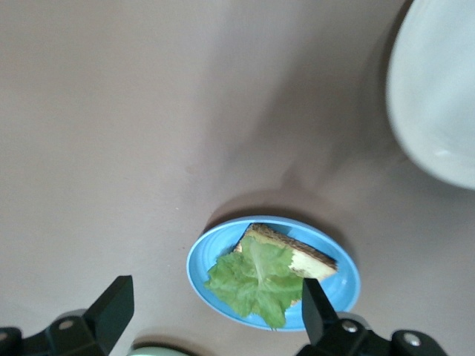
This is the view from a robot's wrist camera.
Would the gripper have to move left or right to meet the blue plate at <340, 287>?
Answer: right
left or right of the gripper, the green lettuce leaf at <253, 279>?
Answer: right
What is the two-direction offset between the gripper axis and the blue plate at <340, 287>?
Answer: right 13.0 cm, down 8.6 cm
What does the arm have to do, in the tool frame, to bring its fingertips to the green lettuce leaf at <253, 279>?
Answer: right 2.8 cm, down 7.1 cm, forward 15.0 cm
